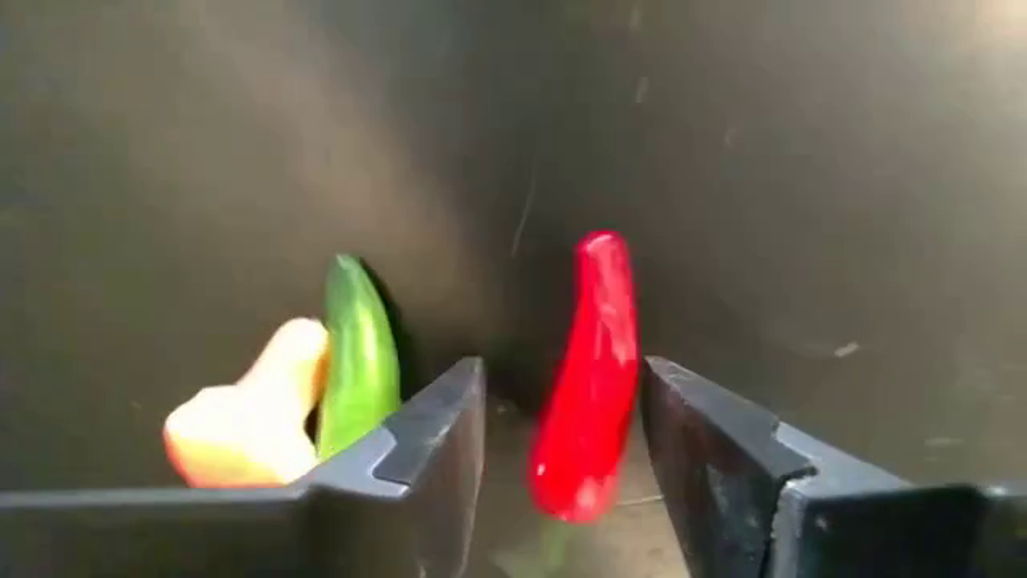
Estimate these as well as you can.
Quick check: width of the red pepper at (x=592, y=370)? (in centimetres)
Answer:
The span of the red pepper at (x=592, y=370) from edge to edge is 1.6 centimetres.
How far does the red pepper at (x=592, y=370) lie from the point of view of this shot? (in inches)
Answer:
The camera is separated from the red pepper at (x=592, y=370) by 4.0 inches.
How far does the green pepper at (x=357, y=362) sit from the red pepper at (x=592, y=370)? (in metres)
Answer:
The vector from the red pepper at (x=592, y=370) to the green pepper at (x=357, y=362) has a length of 0.048 metres.
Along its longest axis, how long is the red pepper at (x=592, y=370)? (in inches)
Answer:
Taking its longest dimension, the red pepper at (x=592, y=370) measures about 2.4 inches.
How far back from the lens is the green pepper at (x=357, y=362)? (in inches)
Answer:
From the viewpoint of this photo, the green pepper at (x=357, y=362) is 4.2 inches away.
